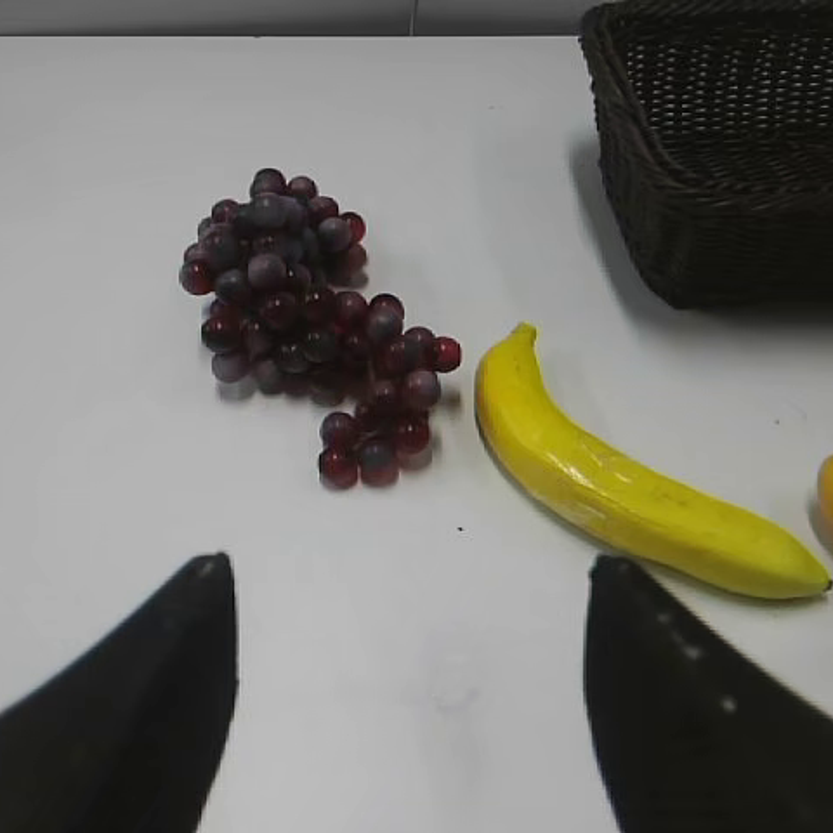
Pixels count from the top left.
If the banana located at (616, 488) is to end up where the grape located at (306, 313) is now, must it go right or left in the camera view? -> Left.
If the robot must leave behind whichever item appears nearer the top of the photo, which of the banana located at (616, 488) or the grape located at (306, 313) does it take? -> The banana.
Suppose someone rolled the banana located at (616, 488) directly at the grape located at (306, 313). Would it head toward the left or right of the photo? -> Left.
